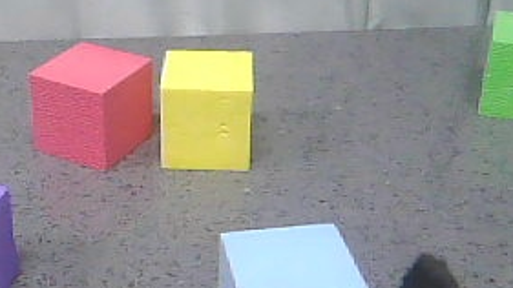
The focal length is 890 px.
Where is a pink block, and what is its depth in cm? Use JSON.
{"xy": [92, 95], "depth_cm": 57.6}
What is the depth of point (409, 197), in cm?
57.4
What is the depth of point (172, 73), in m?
0.591
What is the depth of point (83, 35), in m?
0.802
